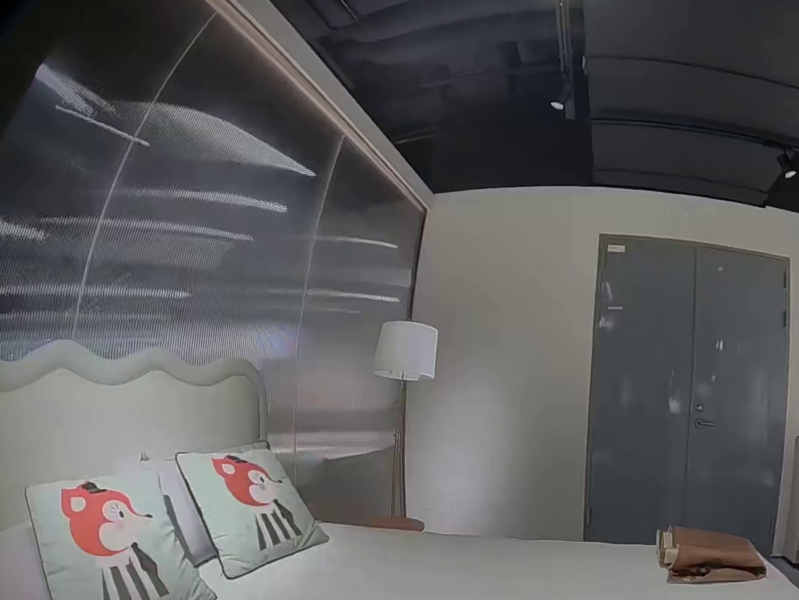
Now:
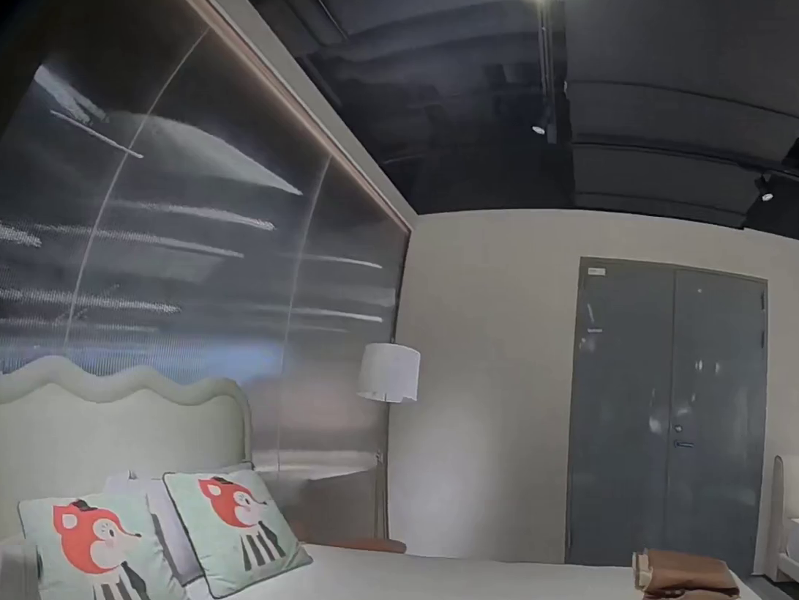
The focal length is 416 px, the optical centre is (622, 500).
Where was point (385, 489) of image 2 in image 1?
[402, 467]
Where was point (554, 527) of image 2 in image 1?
[573, 506]
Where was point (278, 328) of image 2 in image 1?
[293, 308]
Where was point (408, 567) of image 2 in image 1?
[426, 545]
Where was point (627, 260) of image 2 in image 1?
[647, 237]
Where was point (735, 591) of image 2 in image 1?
[762, 570]
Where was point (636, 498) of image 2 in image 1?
[656, 478]
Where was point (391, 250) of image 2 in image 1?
[407, 229]
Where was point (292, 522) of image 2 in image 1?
[307, 501]
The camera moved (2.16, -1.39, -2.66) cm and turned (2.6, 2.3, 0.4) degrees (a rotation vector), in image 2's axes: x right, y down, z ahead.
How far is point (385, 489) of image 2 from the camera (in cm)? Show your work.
Same point in image 1: (402, 467)
Lens distortion: too large to triangulate
Depth ≈ 273.7 cm
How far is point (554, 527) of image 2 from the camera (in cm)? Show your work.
Same point in image 1: (573, 506)
Lens distortion: small
With the camera's turn undone = (573, 506) rotated by (-2.6, -2.3, -0.4) degrees = (556, 525)
Parallax in x = 556 - 554 = 2 px, too small to triangulate
Depth ≈ 295.2 cm
